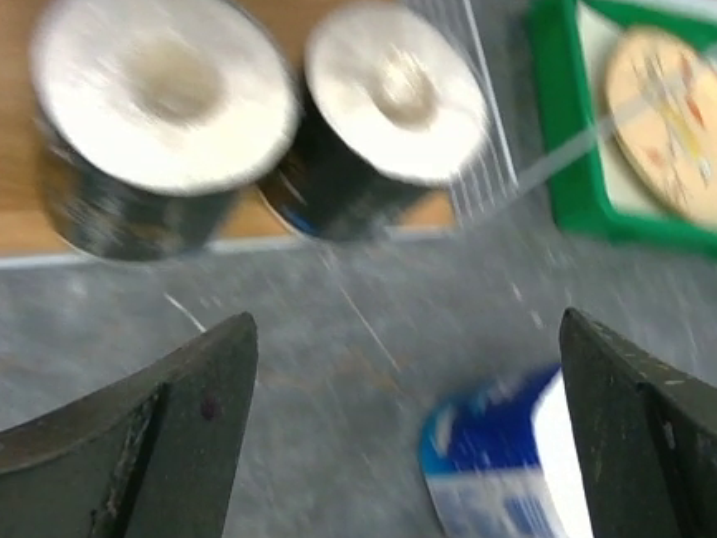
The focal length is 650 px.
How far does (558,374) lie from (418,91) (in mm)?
157

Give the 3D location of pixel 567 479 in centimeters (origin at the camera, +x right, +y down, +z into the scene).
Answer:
(9.7, 9.8, 29.7)

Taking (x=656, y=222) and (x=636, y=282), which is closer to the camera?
(x=656, y=222)

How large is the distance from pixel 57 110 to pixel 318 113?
107 mm

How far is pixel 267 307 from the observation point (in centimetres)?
38.1

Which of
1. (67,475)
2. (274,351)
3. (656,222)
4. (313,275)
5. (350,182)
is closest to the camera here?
(67,475)

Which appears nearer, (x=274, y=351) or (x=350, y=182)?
(x=350, y=182)

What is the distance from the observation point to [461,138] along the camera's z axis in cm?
32.2

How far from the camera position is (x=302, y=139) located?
1.046 feet

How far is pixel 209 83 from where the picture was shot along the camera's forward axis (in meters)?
0.273

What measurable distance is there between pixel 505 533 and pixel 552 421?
74 millimetres

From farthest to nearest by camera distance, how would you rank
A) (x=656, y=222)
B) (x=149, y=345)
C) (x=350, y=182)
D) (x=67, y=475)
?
(x=656, y=222) → (x=149, y=345) → (x=350, y=182) → (x=67, y=475)

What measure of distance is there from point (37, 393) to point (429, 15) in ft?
1.257

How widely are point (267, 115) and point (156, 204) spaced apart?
5.9cm

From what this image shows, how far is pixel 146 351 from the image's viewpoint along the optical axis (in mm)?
346

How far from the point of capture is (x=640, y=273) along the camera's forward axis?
1.729ft

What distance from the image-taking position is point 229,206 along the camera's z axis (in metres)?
0.293

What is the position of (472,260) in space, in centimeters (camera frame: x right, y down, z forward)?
(8.1, -0.6, 45.5)

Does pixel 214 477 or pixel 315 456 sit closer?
pixel 214 477

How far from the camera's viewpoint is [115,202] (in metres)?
0.267

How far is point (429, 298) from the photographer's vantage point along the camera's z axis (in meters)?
0.429

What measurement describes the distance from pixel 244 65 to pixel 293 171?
74 mm

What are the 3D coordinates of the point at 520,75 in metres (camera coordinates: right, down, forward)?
(0.138, -0.165, 0.536)
